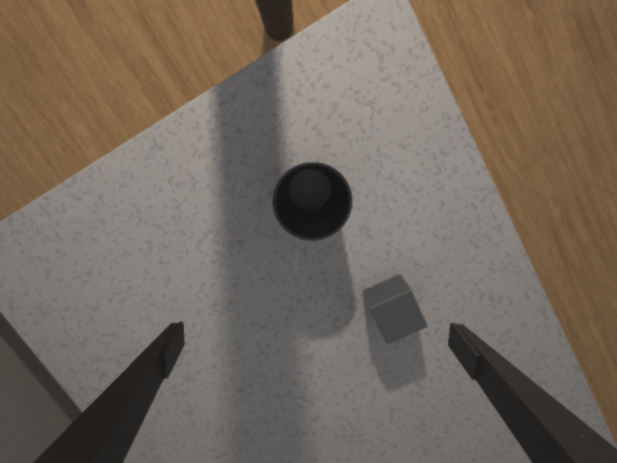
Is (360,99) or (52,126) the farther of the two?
(52,126)

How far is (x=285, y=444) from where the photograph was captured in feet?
1.822

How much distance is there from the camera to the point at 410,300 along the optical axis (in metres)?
0.450

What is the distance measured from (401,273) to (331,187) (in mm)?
139

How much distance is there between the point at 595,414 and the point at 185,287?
1.861ft

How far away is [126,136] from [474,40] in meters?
1.146

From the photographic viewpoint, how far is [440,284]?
1.642 feet

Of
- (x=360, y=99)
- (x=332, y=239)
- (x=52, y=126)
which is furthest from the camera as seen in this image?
(x=52, y=126)

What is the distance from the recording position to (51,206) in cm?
46.4

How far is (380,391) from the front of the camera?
53.7cm

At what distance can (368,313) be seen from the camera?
508mm

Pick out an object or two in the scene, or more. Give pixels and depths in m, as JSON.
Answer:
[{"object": "cube", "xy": [395, 308], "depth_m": 0.452}, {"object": "cup", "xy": [312, 201], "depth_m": 0.466}]

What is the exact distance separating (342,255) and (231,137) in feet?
0.627

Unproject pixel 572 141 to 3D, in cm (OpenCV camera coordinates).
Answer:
(85.8, -29.4, 133.1)

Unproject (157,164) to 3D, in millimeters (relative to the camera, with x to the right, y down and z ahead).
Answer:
(-174, -77, 455)

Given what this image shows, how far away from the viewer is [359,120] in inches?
17.66

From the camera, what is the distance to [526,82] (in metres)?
1.281
